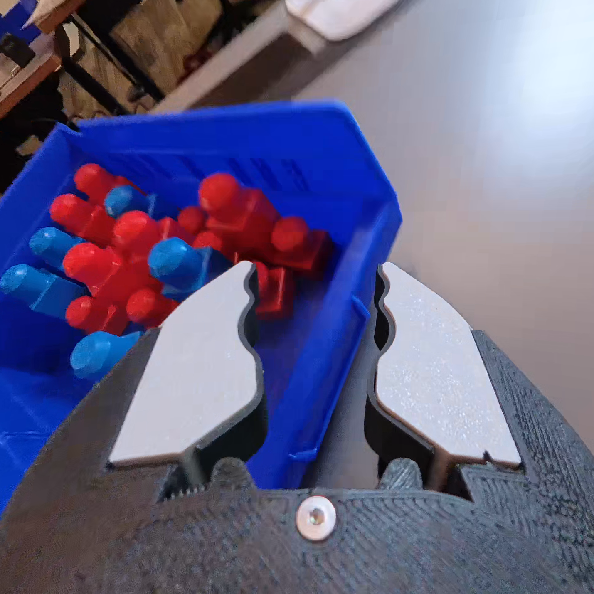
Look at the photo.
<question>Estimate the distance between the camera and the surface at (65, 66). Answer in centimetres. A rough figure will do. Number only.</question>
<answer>147</answer>
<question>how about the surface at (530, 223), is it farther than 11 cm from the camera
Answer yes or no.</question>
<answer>Yes</answer>
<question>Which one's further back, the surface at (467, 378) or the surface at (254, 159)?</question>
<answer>surface at (254, 159)</answer>
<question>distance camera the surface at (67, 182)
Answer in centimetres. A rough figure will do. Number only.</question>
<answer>31</answer>
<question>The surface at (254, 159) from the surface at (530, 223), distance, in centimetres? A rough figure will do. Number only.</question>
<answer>17</answer>
